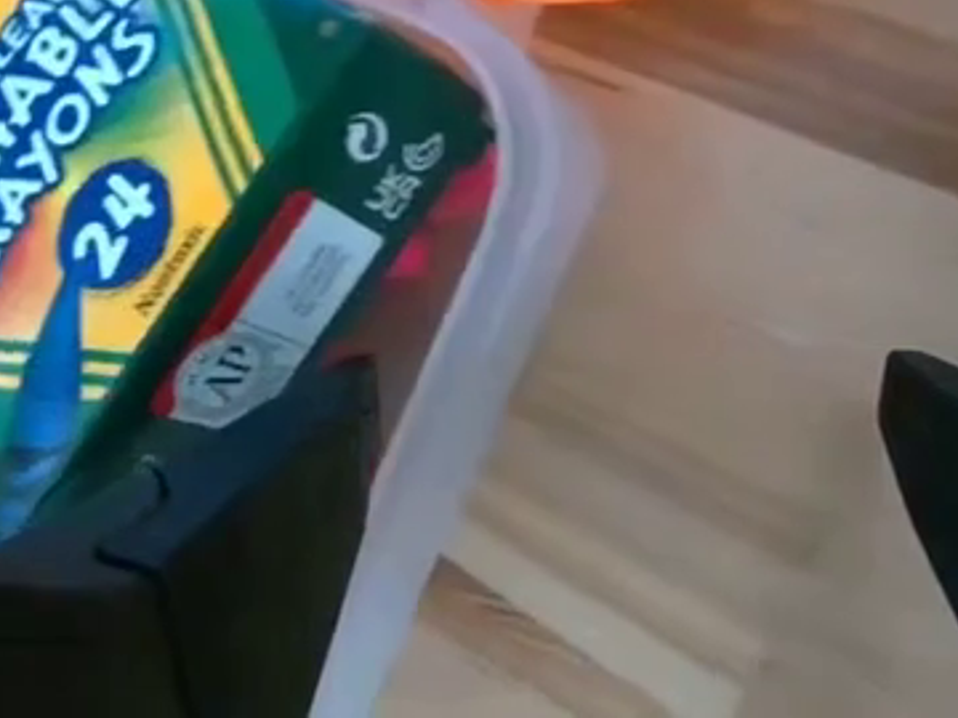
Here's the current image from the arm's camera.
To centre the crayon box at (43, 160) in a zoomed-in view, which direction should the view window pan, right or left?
left
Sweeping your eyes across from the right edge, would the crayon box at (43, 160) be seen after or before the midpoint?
after
